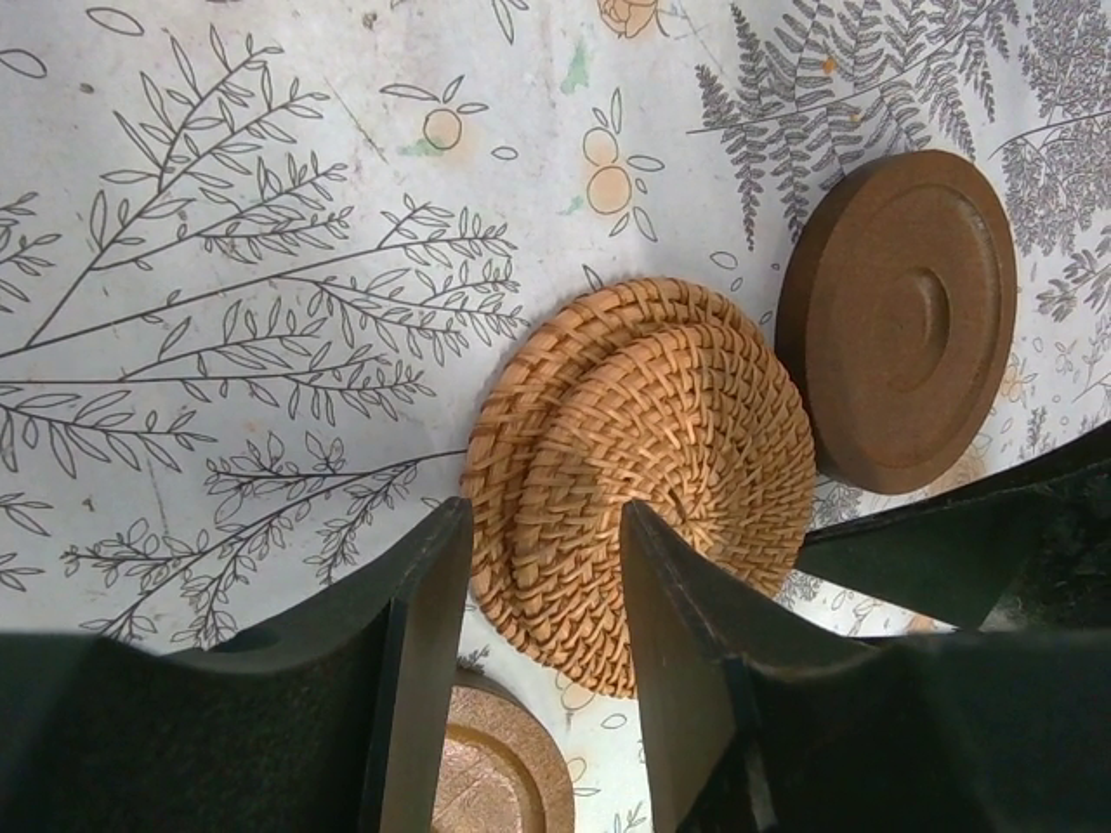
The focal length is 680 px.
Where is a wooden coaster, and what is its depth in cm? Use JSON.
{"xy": [896, 304], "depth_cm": 21.5}
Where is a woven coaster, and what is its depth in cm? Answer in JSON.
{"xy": [688, 424], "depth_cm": 16.9}
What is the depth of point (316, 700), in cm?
5.3
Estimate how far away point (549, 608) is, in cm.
15.9
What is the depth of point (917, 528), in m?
0.186
